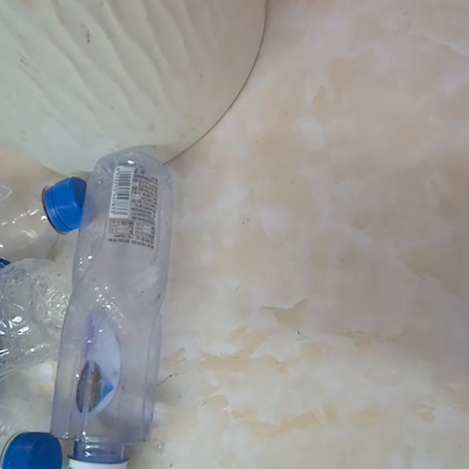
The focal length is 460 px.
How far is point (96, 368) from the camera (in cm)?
24.0
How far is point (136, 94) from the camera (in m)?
0.24
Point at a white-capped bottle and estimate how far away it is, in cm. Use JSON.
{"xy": [102, 408], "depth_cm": 23.3}
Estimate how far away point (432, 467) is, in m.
0.23
